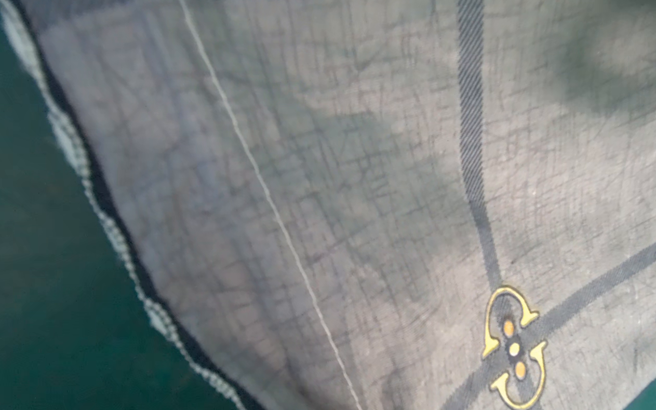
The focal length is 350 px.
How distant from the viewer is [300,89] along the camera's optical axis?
0.075 meters

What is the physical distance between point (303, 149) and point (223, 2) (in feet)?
0.092

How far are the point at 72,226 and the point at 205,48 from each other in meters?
0.052

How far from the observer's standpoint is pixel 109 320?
9.3cm

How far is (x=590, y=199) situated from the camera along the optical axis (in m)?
0.106

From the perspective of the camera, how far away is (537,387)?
116 mm

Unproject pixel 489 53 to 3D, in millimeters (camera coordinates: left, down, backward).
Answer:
(-40, -34, -86)

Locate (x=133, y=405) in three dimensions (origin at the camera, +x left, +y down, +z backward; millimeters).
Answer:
(54, 53, -99)

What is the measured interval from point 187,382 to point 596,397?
160mm

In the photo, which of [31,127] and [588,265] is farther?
[588,265]

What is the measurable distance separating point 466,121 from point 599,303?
9.1cm

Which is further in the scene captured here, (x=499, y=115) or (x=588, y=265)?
(x=588, y=265)

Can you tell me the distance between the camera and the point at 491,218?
3.77 inches

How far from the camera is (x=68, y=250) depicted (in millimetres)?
88

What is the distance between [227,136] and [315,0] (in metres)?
0.030

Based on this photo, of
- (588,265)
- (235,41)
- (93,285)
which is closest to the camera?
(235,41)

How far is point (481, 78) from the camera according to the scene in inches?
3.40

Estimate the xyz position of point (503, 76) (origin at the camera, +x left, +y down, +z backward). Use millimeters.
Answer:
(-45, -30, -88)

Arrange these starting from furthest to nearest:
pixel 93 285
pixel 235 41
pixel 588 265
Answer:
pixel 588 265, pixel 93 285, pixel 235 41

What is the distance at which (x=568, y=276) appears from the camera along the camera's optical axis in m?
0.111

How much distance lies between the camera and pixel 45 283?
3.48 inches

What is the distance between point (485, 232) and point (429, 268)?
0.020 m
